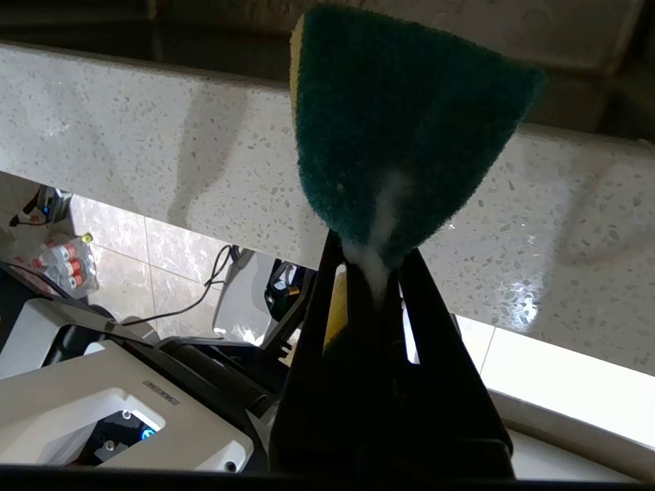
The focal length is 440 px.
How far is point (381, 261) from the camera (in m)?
0.094
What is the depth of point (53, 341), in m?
0.450
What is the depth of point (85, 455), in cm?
45.6
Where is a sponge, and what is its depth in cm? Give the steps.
Position in the image: (410, 100)
Edge pixels: (316, 212), (436, 30)
Apparent size = sqrt((436 - 316)**2 + (212 - 30)**2) = 218 px
True size ~ 4.5 cm
Depth = focal length * true size / apparent size = 440 * 4.5 / 218 = 9.1 cm
